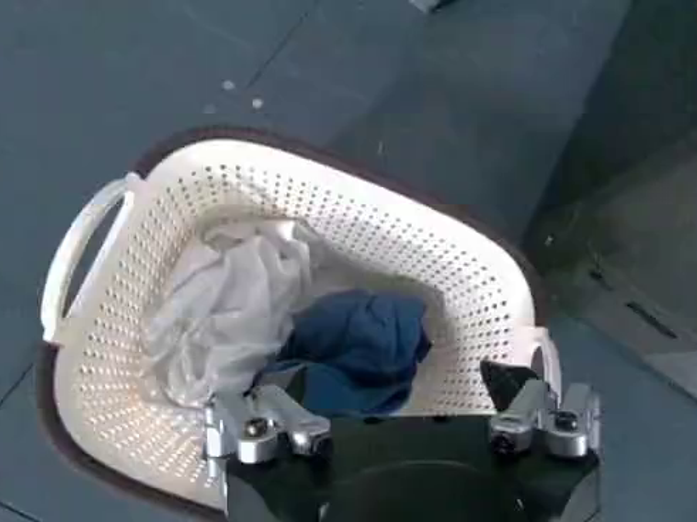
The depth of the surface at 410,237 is 20 in.
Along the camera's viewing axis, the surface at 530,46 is 31 in out.
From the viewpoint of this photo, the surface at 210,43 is 27 in away.
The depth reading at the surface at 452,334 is 22 in.
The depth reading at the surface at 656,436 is 28 in.
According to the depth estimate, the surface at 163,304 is 20 in from the camera.
